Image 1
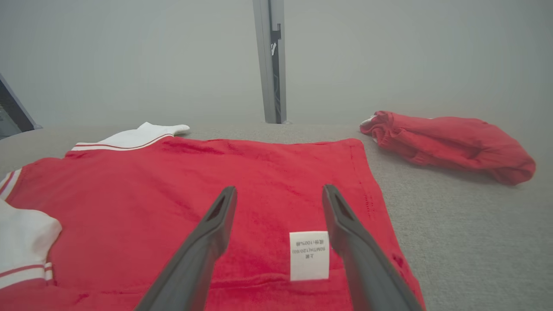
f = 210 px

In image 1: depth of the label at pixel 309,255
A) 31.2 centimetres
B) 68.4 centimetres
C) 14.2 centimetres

C)

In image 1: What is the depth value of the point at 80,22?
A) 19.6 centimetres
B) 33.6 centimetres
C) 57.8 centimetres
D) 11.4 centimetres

C)

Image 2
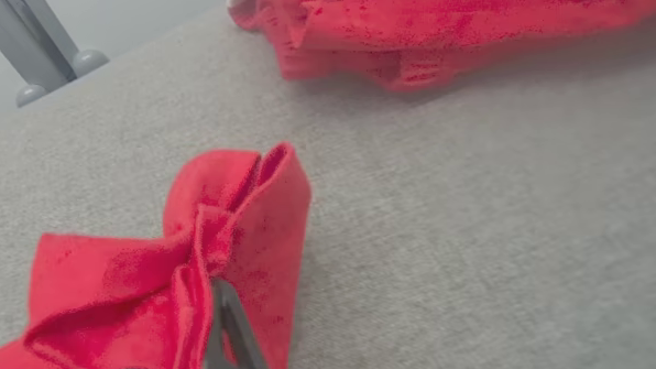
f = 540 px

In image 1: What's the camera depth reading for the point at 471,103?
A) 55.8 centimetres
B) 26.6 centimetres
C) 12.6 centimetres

A)

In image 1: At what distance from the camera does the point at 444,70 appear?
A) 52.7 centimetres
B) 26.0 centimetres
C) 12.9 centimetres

A)

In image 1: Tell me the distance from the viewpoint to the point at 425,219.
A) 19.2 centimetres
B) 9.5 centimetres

A)

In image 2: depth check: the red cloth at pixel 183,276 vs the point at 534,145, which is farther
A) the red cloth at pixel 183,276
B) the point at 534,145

B)

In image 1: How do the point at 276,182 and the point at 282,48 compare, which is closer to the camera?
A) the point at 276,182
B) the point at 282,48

A)

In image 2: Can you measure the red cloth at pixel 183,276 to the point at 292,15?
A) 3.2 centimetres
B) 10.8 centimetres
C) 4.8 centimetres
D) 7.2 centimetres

B)

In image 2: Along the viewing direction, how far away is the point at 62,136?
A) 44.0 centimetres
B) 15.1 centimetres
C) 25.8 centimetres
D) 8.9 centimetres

C)

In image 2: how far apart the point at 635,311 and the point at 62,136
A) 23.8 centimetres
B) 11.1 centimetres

A)

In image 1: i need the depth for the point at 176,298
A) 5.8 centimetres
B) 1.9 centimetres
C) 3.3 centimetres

A)

